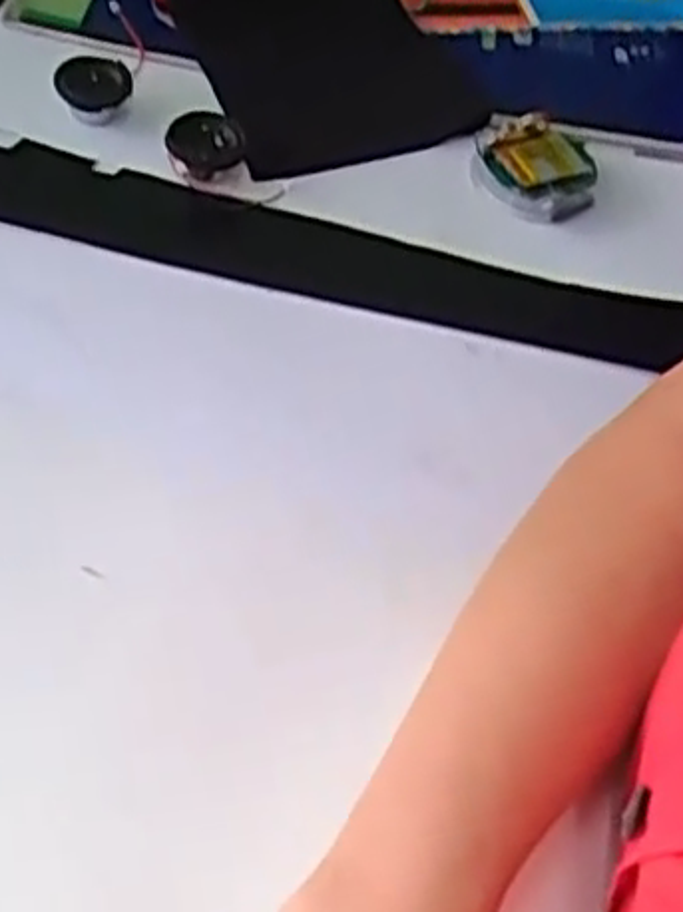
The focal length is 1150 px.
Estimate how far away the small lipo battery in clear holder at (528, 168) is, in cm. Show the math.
Edge pixels: (473, 169), (598, 169)
Physical size ≈ 6.1 cm
Size in pixels = 598 - 473 = 125 px
Distance = focal length × physical size / size in pixels = 1150 × 6.1 / 125 = 56.1 cm
